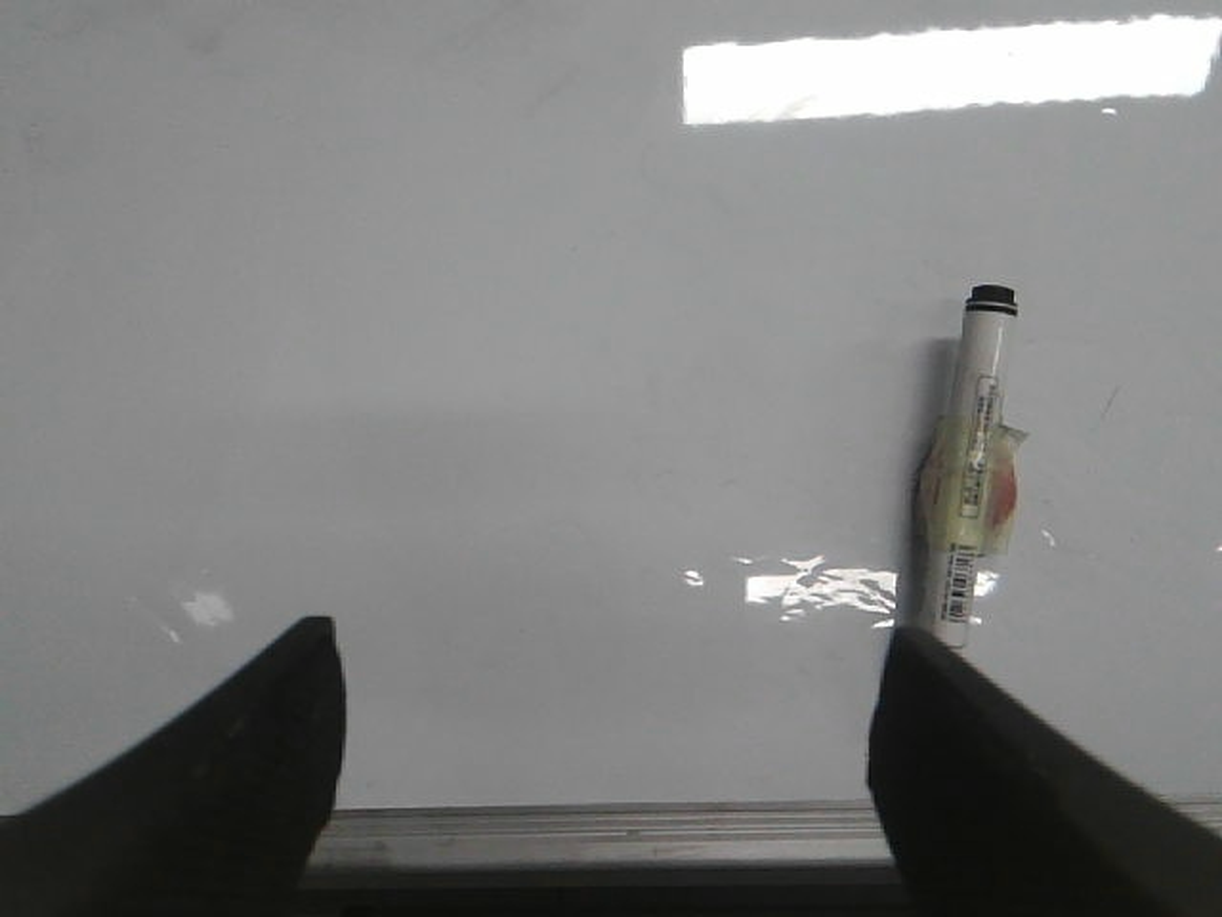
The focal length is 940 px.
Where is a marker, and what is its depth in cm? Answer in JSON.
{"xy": [965, 501], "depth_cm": 28.8}
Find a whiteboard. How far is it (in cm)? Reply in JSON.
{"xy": [493, 363], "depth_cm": 32.1}
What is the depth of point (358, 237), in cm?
32.5
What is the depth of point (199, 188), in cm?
32.6
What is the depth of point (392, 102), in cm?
32.8
